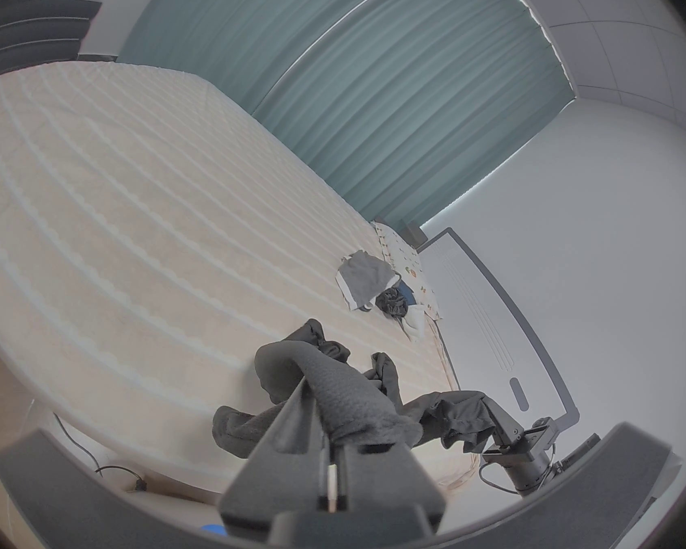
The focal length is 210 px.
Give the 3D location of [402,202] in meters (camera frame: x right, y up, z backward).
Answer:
(0.533, 0.634, -1.770)

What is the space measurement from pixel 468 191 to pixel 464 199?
4.35 inches

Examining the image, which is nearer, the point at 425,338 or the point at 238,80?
the point at 425,338

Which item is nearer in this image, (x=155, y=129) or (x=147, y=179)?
(x=147, y=179)

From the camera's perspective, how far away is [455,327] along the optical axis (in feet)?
3.548

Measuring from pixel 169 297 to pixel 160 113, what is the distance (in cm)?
61.6

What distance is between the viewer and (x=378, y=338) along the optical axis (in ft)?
2.097

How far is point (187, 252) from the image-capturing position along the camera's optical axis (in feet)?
0.988

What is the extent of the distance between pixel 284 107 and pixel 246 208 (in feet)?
4.329

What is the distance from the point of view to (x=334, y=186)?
166.7 cm

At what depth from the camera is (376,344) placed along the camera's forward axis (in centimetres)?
61.1

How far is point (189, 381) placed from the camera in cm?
20.8

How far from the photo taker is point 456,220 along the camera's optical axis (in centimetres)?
158.3

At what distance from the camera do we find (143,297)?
210 mm

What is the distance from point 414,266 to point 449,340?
479 millimetres

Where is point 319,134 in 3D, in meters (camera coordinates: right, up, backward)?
(-0.170, 1.063, -1.398)

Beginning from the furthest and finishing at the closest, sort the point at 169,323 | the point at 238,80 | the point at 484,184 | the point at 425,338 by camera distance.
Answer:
the point at 484,184 > the point at 238,80 > the point at 425,338 > the point at 169,323

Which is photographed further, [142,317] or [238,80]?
[238,80]

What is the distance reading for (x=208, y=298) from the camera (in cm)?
29.4

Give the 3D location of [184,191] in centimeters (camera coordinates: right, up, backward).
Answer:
(-33.3, 17.1, -35.3)

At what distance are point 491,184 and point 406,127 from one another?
85.1 centimetres

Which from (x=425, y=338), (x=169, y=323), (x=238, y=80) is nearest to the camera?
(x=169, y=323)

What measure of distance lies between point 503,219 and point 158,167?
5.786 feet
